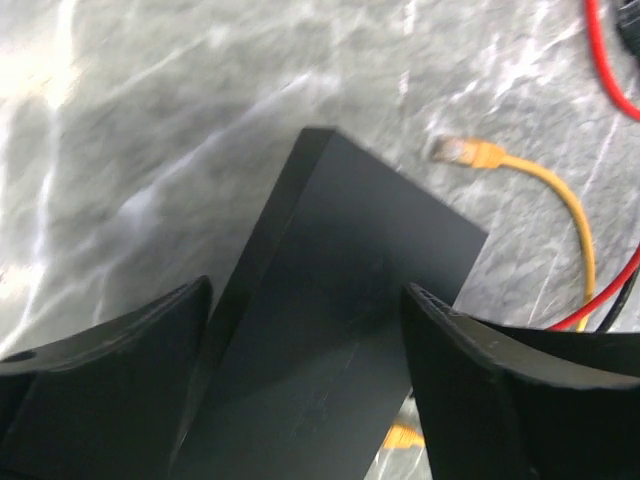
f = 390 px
[request] How far is point (56, 78) from me, looking through this camera?
[reply] The depth is 0.115 m.
[request] Which has the larger depth value, point (542, 374) or point (511, 314)?
[reply] Point (511, 314) lies farther out.
[request] What's the depth to point (443, 38)?
[reply] Close to 0.175 m.
[request] How far is point (618, 240) from me, looking through this camera?
[reply] About 0.298 m from the camera.
[request] If you stretched a string from point (56, 78) straight to point (542, 374), how long would it be?
[reply] Approximately 0.144 m.
[request] Of point (249, 274) and point (51, 361), which lies nearer to the camera?
[reply] Point (51, 361) is nearer the lens.
